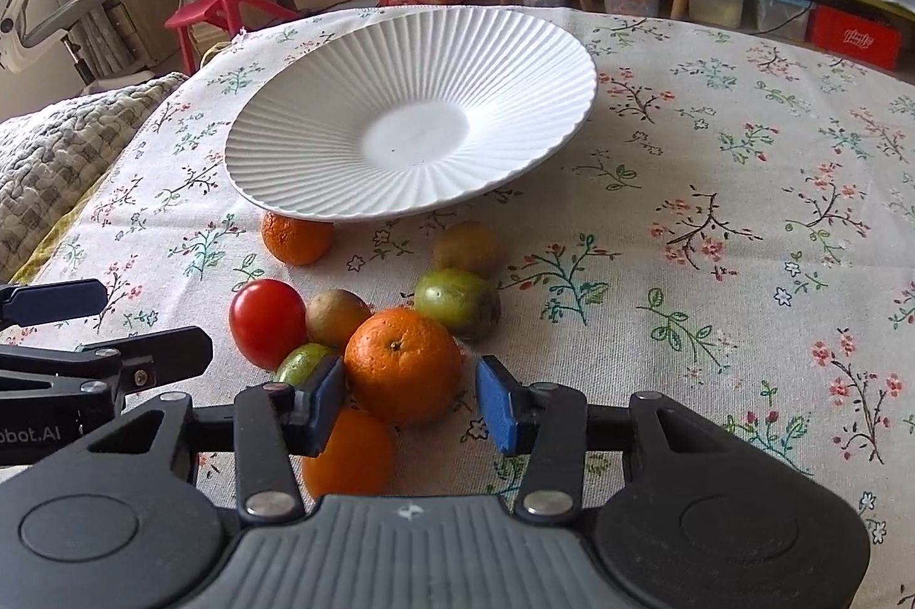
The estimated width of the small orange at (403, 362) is 1.6 in.
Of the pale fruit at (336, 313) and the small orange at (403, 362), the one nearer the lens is the small orange.
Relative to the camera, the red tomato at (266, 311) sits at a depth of 7.2 in.
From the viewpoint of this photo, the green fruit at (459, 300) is 6.8 in away.
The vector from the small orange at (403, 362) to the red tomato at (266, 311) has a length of 2.6 in.
